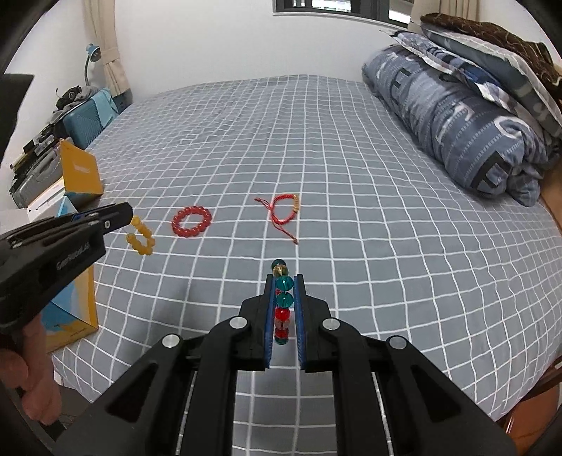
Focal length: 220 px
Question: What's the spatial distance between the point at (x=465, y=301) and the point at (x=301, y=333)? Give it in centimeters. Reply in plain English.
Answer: From the point at (x=465, y=301) to the point at (x=301, y=333) it is 31 cm.

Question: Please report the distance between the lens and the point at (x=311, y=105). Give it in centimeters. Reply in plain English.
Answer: The z-distance from the camera to the point at (x=311, y=105) is 75 cm.

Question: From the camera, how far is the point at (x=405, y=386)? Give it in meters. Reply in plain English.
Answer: Seen from the camera, the point at (x=405, y=386) lies at a depth of 0.04 m.

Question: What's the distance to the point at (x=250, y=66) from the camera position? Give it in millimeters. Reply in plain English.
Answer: From the lens, the point at (x=250, y=66) is about 891 mm away.

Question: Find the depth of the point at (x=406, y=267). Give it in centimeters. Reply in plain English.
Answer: The point at (x=406, y=267) sits 28 cm from the camera.

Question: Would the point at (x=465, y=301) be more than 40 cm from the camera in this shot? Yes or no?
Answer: no

